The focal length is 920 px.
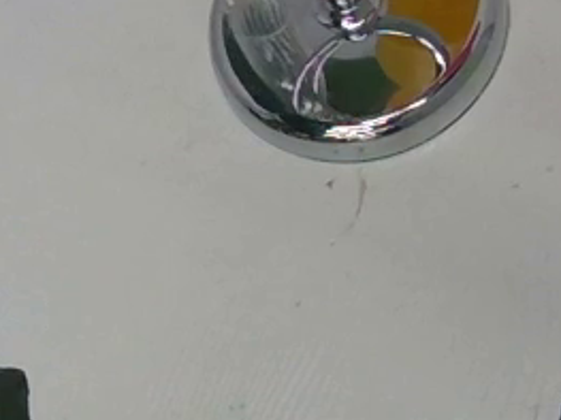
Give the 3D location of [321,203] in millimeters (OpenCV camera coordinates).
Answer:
(20, -2, 439)

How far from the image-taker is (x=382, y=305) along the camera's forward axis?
1.354 feet

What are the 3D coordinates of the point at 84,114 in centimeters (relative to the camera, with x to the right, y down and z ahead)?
(-10.3, -5.0, 49.4)

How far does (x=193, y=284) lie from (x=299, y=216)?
0.061 meters

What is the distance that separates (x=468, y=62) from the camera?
428 mm

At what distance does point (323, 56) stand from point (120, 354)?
0.565 ft

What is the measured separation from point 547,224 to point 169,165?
0.187 m

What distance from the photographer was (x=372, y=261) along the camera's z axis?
42.2 cm

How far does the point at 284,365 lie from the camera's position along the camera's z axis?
1.365 feet

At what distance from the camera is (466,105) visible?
1.419 feet

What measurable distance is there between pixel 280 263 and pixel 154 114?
11.0 centimetres

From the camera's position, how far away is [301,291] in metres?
0.426

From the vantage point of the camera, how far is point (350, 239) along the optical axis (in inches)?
16.86

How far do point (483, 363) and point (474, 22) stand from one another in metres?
0.158

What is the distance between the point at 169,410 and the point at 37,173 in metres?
0.151

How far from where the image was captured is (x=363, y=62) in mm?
438

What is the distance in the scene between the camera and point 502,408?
1.256ft

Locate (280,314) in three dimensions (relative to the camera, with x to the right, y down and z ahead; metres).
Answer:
(0.000, 0.049, 0.425)
